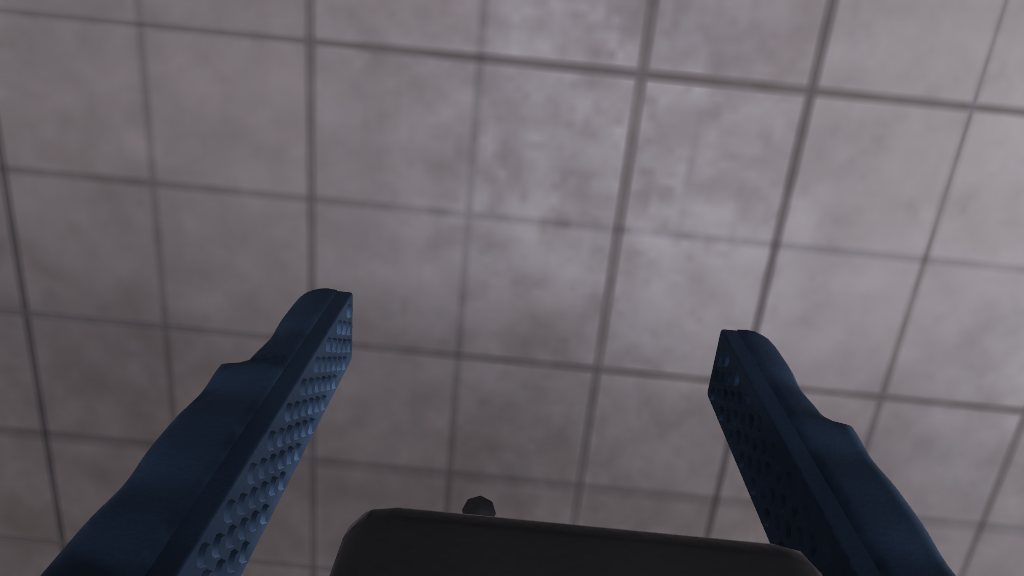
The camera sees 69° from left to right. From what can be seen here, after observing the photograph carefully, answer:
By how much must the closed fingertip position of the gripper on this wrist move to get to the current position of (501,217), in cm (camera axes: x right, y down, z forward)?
(-1.8, -10.3, 79.7)

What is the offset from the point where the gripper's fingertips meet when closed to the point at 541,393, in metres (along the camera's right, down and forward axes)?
(0.037, 0.137, 0.890)

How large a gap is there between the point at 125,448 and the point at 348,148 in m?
0.583

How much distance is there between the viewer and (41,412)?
109.7 centimetres

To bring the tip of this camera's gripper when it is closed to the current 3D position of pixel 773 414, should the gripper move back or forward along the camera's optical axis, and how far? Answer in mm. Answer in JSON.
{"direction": "back", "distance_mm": 37}

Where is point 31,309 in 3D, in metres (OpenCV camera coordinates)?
(-0.665, 0.030, 1.036)

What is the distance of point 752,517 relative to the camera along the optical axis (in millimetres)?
1124

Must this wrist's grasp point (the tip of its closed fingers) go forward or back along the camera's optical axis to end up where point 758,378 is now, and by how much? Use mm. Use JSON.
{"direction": "back", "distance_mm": 25}

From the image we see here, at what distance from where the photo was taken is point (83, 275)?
1014 mm

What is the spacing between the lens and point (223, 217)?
38.49 inches

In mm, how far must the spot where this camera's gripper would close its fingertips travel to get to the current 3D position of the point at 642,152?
797

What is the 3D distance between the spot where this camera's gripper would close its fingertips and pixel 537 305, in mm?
841

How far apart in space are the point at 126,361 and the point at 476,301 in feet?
1.668

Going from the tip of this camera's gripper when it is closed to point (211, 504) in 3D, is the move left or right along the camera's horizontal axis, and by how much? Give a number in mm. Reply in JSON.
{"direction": "left", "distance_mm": 43}

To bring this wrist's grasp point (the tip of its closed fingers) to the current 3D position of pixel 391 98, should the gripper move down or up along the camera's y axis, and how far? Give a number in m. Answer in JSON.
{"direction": "up", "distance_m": 0.244}

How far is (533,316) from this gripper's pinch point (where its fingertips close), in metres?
0.847

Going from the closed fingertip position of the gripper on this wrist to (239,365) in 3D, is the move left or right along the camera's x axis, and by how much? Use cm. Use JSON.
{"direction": "left", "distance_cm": 5.1}

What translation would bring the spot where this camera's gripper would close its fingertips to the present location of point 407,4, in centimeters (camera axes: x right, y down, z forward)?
(-12.7, -34.4, 70.6)

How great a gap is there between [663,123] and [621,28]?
0.124m

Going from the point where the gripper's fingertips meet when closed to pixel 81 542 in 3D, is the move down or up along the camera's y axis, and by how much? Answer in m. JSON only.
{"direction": "down", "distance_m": 0.017}
